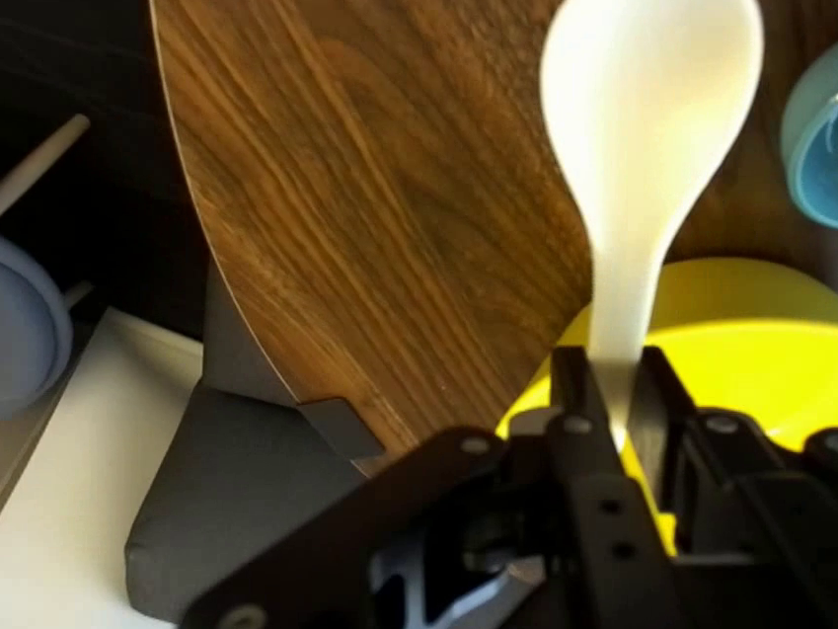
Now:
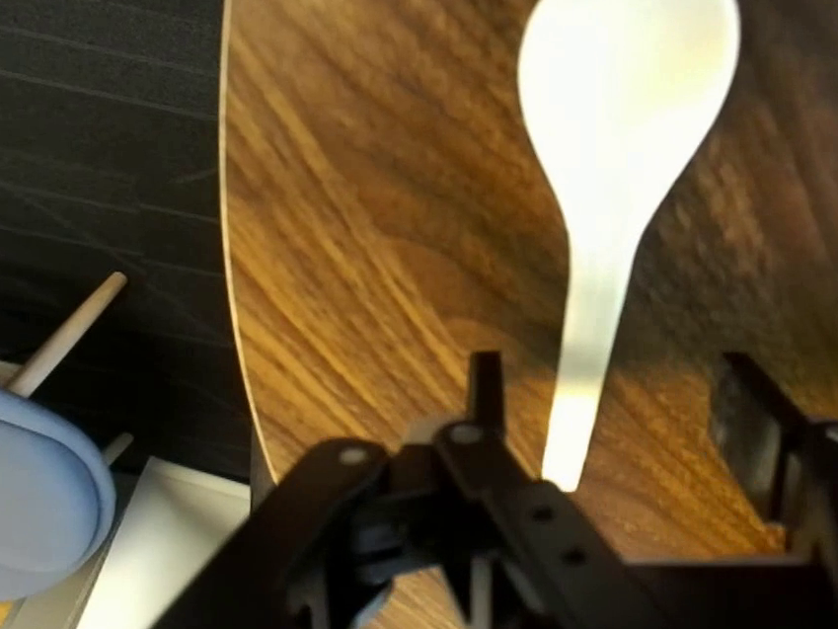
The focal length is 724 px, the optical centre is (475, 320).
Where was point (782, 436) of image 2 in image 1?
on the gripper
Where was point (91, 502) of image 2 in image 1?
[48, 337]
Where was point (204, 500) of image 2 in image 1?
[159, 352]
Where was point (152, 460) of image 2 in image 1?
[110, 310]
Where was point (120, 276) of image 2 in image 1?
[83, 119]
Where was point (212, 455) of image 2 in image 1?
[167, 311]
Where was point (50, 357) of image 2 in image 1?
[11, 191]
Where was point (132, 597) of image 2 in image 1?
[87, 435]
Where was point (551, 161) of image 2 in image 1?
out of view
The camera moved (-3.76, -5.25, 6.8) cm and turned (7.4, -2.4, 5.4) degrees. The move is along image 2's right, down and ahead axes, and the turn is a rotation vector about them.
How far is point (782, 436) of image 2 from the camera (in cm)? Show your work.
Same point in image 1: it moves with the camera, so can't triangulate
Estimated depth ≈ 13.2 cm
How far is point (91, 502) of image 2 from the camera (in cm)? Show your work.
Same point in image 1: (48, 337)
Lens distortion: small
Without the rotation = (48, 337) rotated by (-7.4, 2.4, -5.4) degrees = (90, 468)
Shift in y = 468 - 502 = -34 px
Pixels from centre = 468 - 320 = 148 px
Depth = (focal length · move down - pixels from centre · move ahead) / shift = (724 · (-5.25) - 148 · 6.8) / (-34) = (-3801 - 1006.4) / (-34) = -4807.4 / (-34) = 141.4 cm
